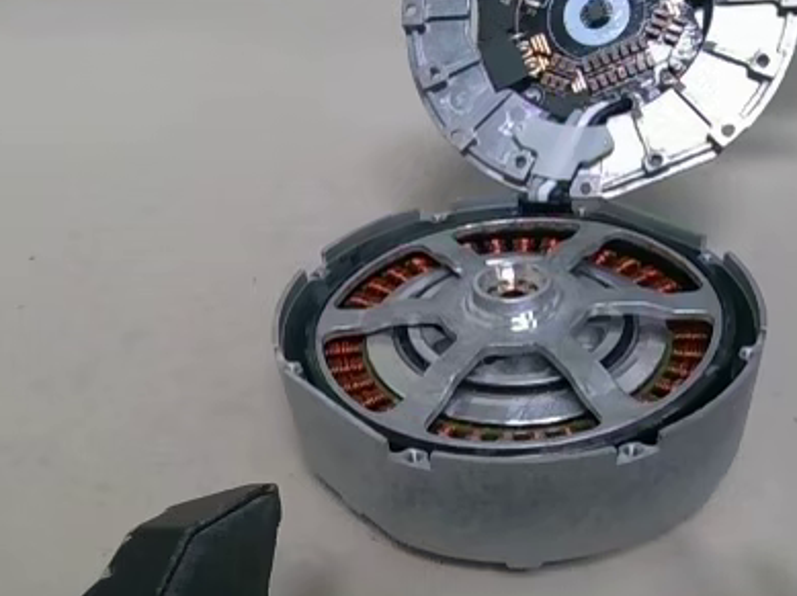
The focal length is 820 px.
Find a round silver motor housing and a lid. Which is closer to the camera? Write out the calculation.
Round silver motor housing: at (576, 490), depth: about 12.9 cm
Lid: at (591, 54), depth: about 18.3 cm
Compare the depths: 12.9 < 18.3
Closer to the camera: round silver motor housing
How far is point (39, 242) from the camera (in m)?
0.240
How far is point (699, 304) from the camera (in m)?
0.152
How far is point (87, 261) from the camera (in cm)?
23.1
